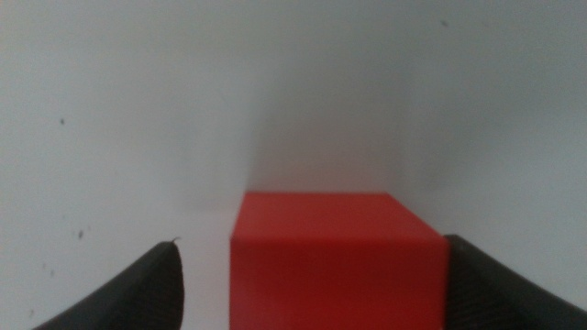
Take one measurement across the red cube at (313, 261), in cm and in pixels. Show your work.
Actual span ≈ 5.7 cm
Edge pixels: (230, 261), (448, 261)
Span in pixels = 448 − 230 = 218 px
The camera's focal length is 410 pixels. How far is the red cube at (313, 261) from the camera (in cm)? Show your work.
Depth = focal length × actual span ÷ span in pixels = 410 × 5.7 ÷ 218 = 10.7 cm
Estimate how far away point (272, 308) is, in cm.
10.4
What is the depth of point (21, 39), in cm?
14.1
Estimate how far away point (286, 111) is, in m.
0.148
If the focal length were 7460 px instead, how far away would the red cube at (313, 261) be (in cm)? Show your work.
Depth = focal length × actual span ÷ span in pixels = 7460 × 5.7 ÷ 218 = 195.1 cm
